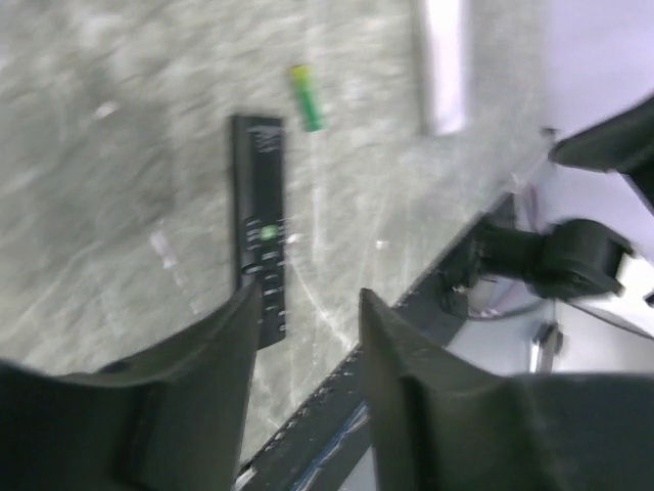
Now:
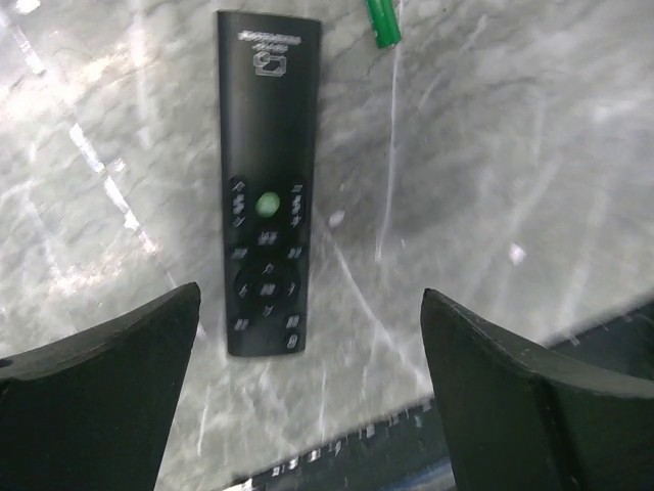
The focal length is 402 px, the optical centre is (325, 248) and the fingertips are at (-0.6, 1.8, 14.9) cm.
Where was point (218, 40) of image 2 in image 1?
[231, 131]
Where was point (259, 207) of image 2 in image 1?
[261, 235]
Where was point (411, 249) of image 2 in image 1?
[330, 251]
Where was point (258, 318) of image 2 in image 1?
[267, 314]
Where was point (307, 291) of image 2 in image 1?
[285, 291]
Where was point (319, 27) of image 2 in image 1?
[281, 121]
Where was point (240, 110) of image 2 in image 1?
[247, 173]
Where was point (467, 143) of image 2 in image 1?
[350, 182]
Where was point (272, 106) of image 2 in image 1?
[266, 170]
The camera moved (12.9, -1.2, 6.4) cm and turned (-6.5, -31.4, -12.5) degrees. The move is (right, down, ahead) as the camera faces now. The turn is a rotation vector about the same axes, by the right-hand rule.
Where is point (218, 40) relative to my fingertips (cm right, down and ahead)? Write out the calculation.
In image 1: (231, 131)
Lens distortion: small
Without the rotation = (231, 131) rotated by (6.5, 31.4, 12.5) degrees = (493, 79)
Disparity in x = 493 − 218 = 275 px
Pixels from centre = 493 − 325 = 168 px
Depth = (focal length × move right − pixels from centre × move ahead) / disparity = (402 × 12.9 − 168 × 6.4) / 275 = (5185.8 − 1075.2) / 275 = 4110.6 / 275 = 14.9 cm
Right of the camera = (x − centre x) × depth / focal length = (218 − 325) × 14.9 / 402 = -4.0 cm
Down from the camera = (y − centre y) × depth / focal length = (40 − 248) × 14.9 / 402 = -7.7 cm
Offset = (right, down, depth) − fingertips = (-4.0, -7.7, 14.9) − (-0.6, 1.8, 14.9) = (-3.4, -9.5, 0.0) cm
Between the fingers? no
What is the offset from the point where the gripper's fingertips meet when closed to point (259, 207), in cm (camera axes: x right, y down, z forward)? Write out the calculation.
In image 1: (261, 235)
Lens distortion: small
Without the rotation = (261, 235) rotated by (6.5, 31.4, 12.5) degrees = (500, 197)
Disparity in x = 500 − 259 = 241 px
Pixels from centre = 500 − 325 = 175 px
Depth = (focal length × move right − pixels from centre × move ahead) / disparity = (402 × 12.9 − 175 × 6.4) / 241 = (5185.8 − 1120) / 241 = 4065.8 / 241 = 16.9 cm
Right of the camera = (x − centre x) × depth / focal length = (259 − 325) × 16.9 / 402 = -2.8 cm
Down from the camera = (y − centre y) × depth / focal length = (207 − 248) × 16.9 / 402 = -1.7 cm
Offset = (right, down, depth) − fingertips = (-2.8, -1.7, 16.9) − (-0.6, 1.8, 14.9) = (-2.2, -3.5, 2.0) cm
Between the fingers? no
